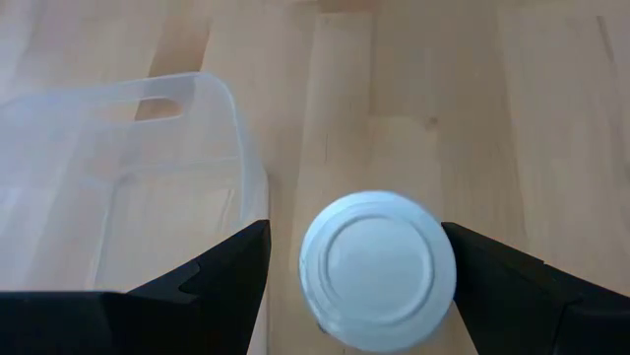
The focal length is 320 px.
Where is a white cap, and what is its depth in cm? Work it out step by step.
Location: (379, 268)
Edges: (299, 272), (456, 272)
Apparent size = 456 - 299 = 157 px
Real size ≈ 4.4 cm
Depth = focal length * real size / apparent size = 320 * 4.4 / 157 = 9.0 cm
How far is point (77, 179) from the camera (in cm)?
24.2
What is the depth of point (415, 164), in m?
0.206
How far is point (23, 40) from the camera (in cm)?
30.5
